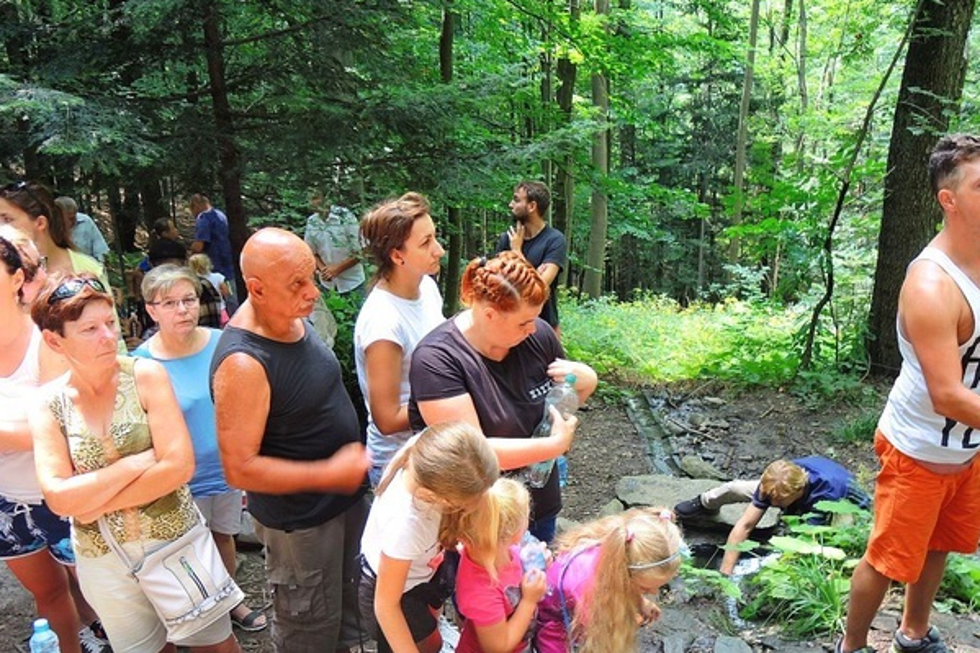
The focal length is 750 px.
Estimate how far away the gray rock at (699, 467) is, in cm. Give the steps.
Edges: (679, 458), (726, 478)
True size ≈ 40.9 cm
Apparent size = √((726 − 679)² + (478 − 458)²) = 51 px
Distance from the camera = focal length × true size / apparent size = 750 × 40.9 / 51 = 601.5 cm
